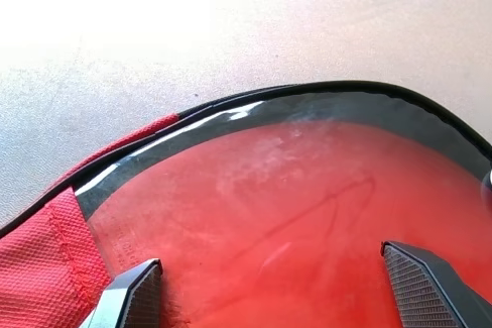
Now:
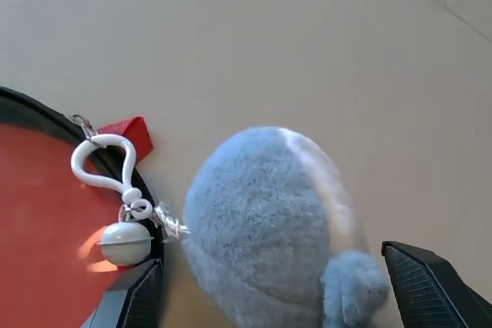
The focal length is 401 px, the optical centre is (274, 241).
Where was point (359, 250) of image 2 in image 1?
out of view
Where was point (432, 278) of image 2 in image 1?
on the gripper
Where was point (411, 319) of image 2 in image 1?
on the gripper
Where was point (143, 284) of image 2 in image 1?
on the gripper
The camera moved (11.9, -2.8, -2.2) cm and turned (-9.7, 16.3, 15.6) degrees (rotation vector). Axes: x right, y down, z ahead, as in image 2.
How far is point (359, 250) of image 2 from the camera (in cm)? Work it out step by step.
Match in image 1: out of view, so can't triangulate
Depth by eye ≈ 13.2 cm
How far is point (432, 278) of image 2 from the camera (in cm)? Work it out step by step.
Match in image 1: it moves with the camera, so can't triangulate
Depth by eye ≈ 10.3 cm
